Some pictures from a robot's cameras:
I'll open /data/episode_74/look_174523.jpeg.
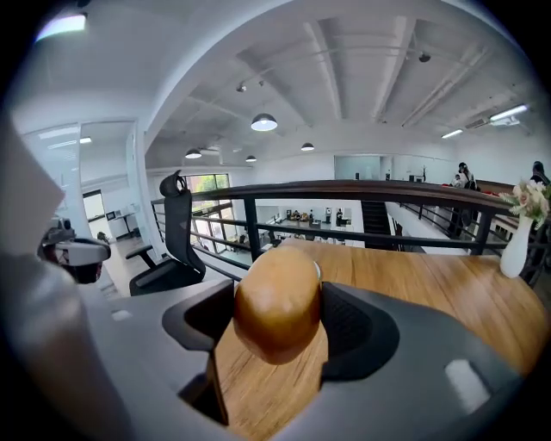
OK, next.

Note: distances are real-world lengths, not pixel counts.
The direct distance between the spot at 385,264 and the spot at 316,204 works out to 227.5in.
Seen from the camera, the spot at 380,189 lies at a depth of 15.7in.
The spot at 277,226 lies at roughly 27.1in from the camera.
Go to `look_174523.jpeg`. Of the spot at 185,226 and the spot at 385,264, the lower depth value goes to the spot at 385,264.
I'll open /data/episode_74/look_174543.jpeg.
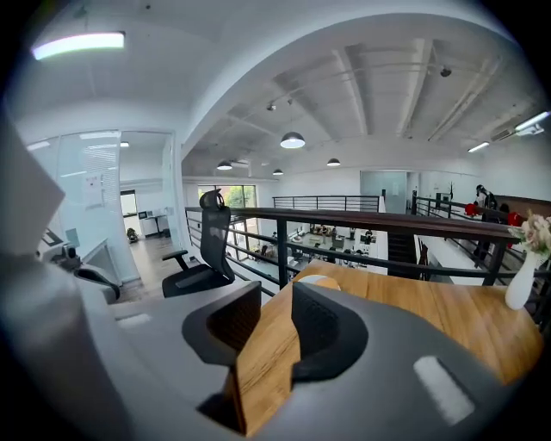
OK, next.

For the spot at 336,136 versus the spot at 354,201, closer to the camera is the spot at 336,136.
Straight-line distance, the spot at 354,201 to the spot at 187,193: 281.6in.
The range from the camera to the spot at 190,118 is 62.3in.
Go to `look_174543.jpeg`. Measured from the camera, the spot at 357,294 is 13.8in away.
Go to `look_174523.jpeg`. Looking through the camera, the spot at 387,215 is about 151.3in away.
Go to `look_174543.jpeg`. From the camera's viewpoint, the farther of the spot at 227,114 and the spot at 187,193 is the spot at 187,193.
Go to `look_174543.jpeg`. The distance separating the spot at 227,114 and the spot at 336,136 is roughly 164.9in.
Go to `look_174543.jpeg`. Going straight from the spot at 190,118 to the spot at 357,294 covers 112.6in.
